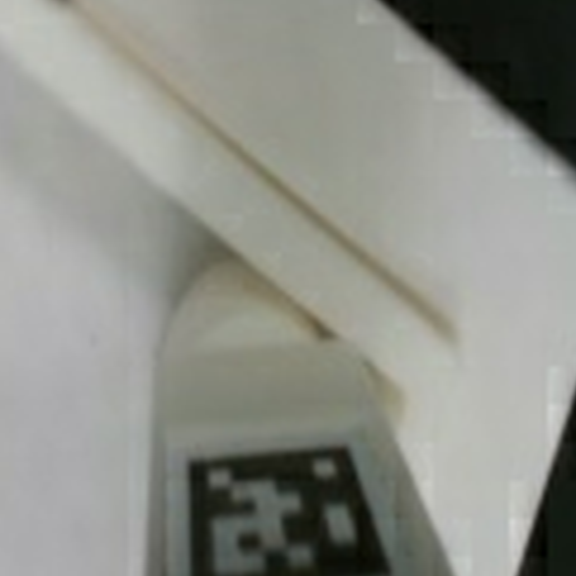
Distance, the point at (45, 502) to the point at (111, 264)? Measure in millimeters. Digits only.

30

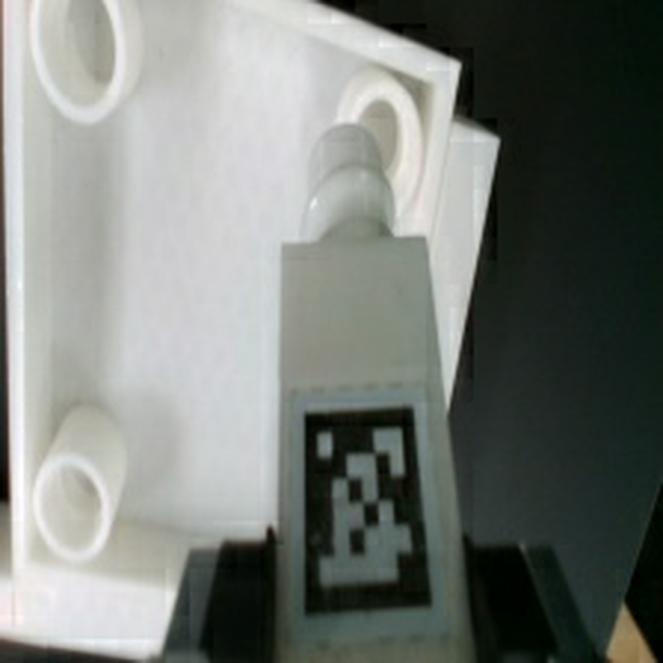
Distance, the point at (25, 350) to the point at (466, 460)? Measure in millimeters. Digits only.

215

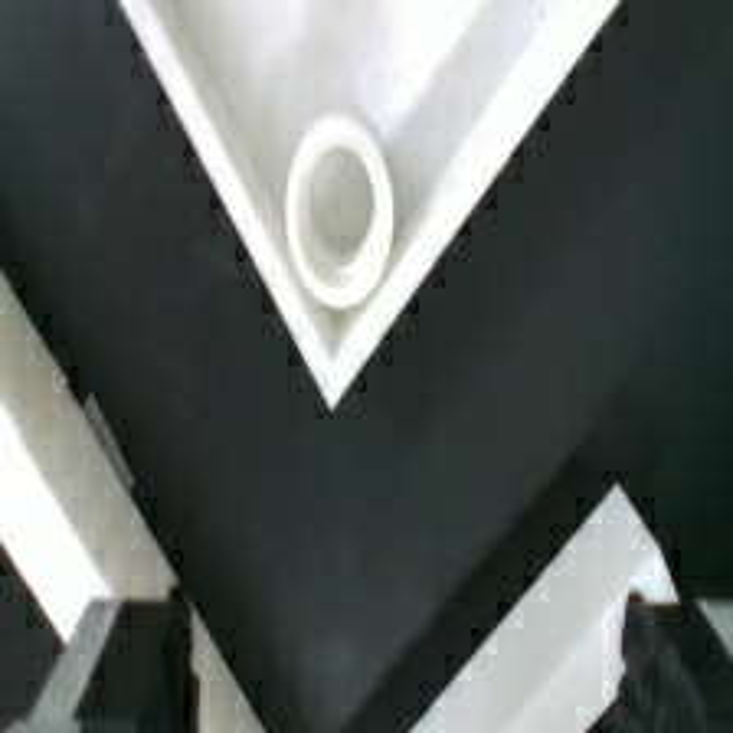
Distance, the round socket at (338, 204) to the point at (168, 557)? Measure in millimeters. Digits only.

102

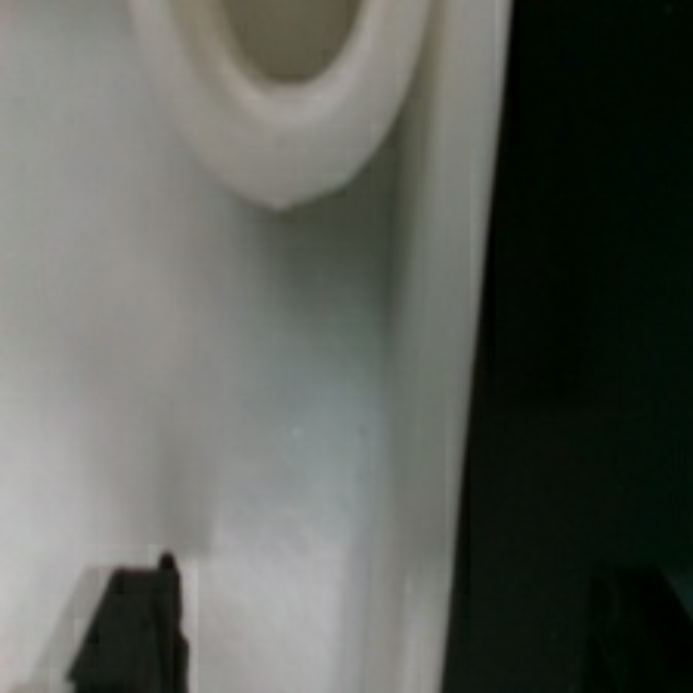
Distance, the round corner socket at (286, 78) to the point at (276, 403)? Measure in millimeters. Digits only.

34

